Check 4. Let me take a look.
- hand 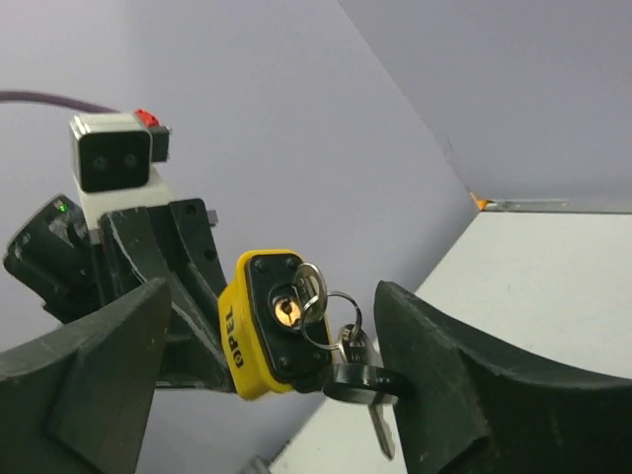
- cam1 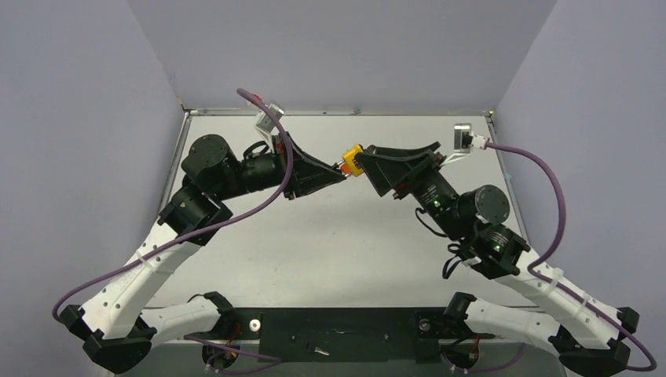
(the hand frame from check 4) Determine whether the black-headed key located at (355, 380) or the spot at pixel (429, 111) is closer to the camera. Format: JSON {"result": "black-headed key located at (355, 380)"}
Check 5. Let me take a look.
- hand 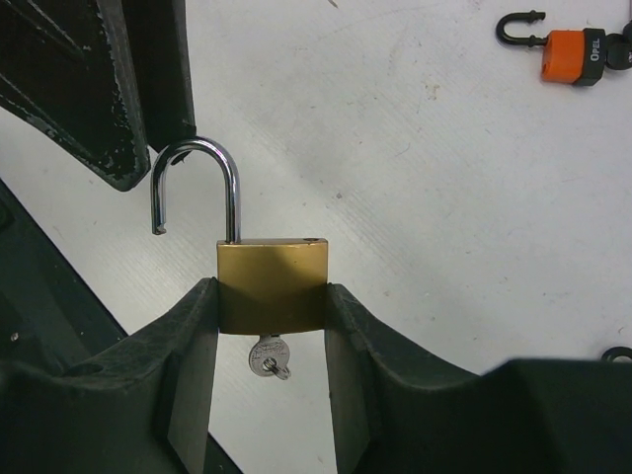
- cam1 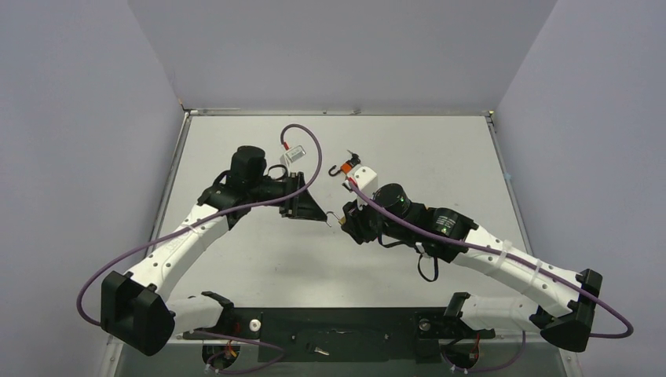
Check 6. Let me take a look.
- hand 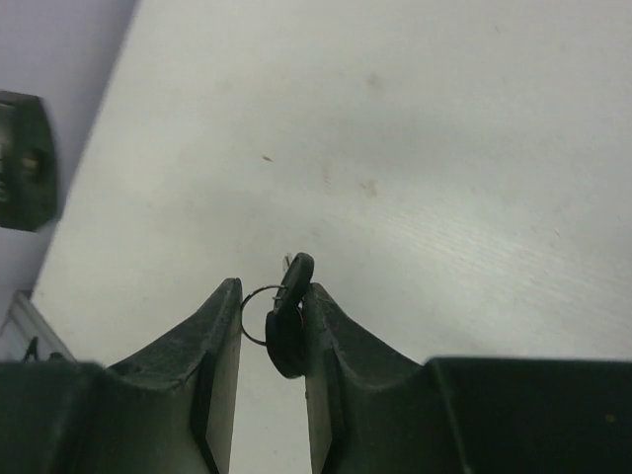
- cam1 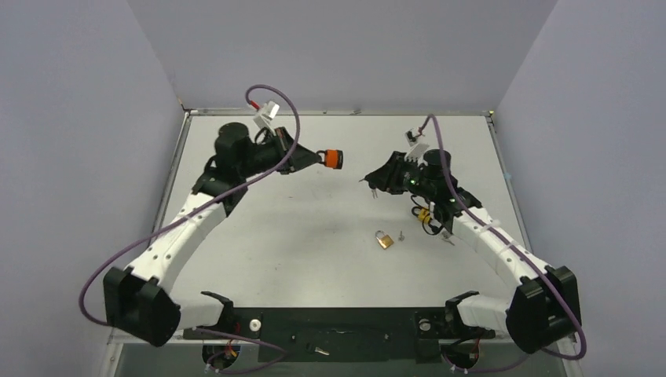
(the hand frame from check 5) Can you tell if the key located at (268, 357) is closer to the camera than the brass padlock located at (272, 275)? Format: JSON {"result": false}
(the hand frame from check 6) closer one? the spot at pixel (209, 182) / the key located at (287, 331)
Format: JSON {"result": "key located at (287, 331)"}
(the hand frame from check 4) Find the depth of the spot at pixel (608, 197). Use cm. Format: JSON {"result_cm": 78.2}
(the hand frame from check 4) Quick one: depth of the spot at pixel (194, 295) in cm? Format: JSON {"result_cm": 21.9}
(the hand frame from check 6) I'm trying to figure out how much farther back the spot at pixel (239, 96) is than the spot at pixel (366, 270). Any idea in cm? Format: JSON {"result_cm": 12.8}
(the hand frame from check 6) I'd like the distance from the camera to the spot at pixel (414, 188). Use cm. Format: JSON {"result_cm": 35.0}
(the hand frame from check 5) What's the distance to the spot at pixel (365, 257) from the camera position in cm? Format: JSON {"result_cm": 37.8}
